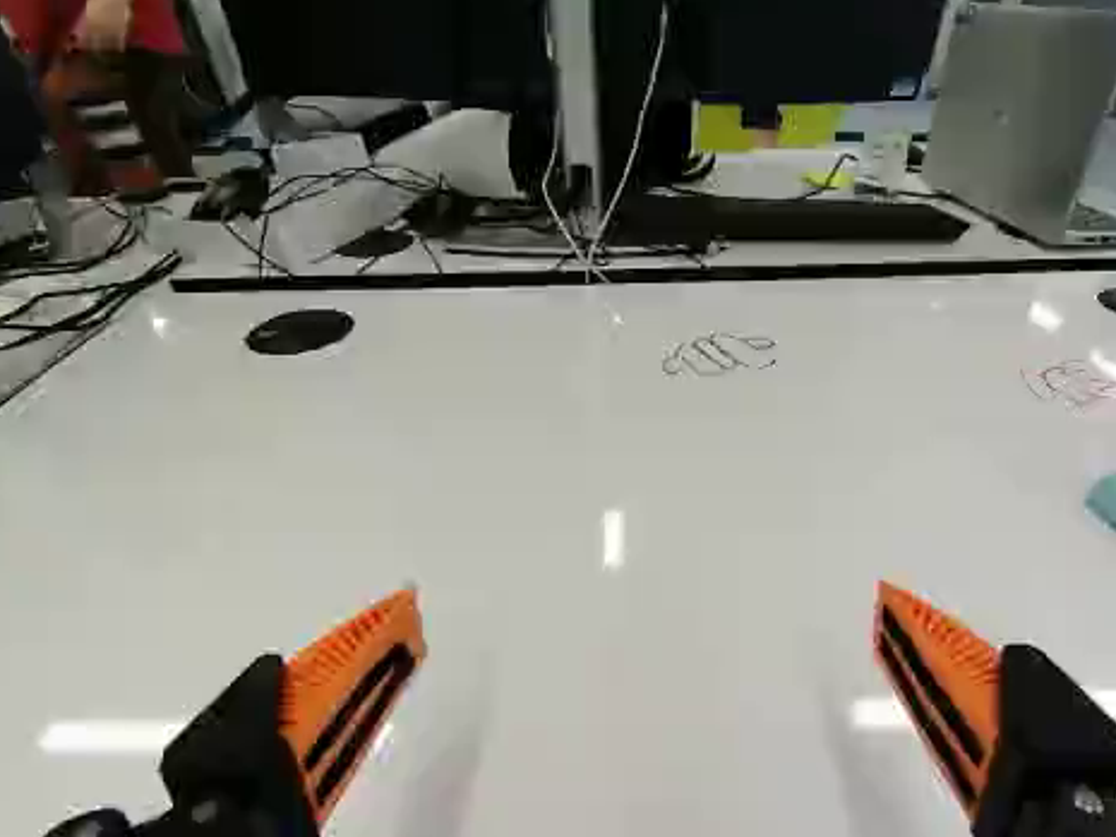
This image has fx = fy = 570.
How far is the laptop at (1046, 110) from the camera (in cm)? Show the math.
True span ~ 26.2 cm
Edges: (1046, 8), (1046, 243)
Apparent span = 243 - 8 = 235 px
Depth = focal length * true span / apparent span = 570 * 26.2 / 235 = 63.5 cm
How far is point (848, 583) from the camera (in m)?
0.301
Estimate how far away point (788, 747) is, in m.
0.233
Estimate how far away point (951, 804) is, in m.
0.217
